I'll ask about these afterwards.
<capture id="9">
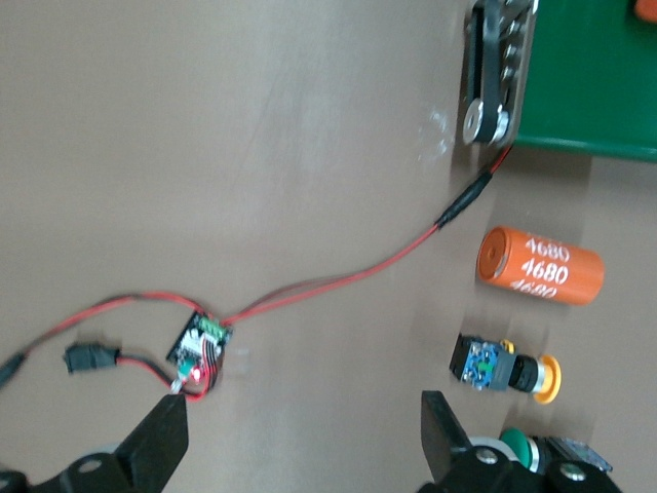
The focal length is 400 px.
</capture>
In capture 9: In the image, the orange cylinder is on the right.
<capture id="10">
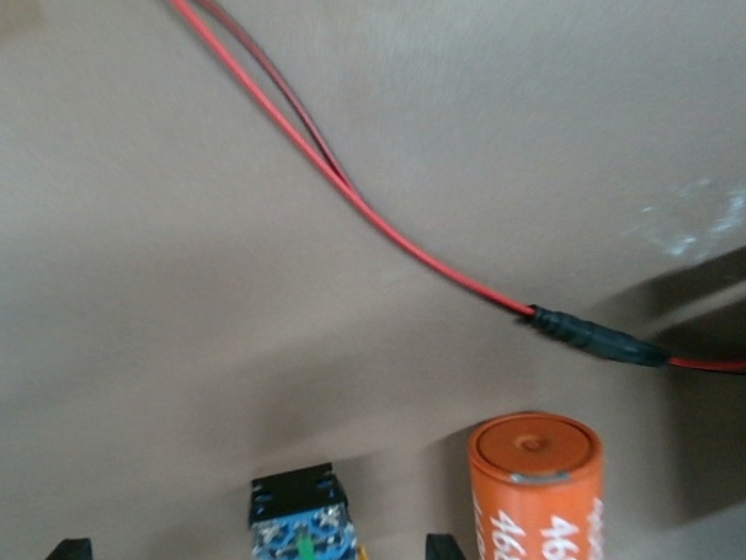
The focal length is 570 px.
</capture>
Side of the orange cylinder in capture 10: right.
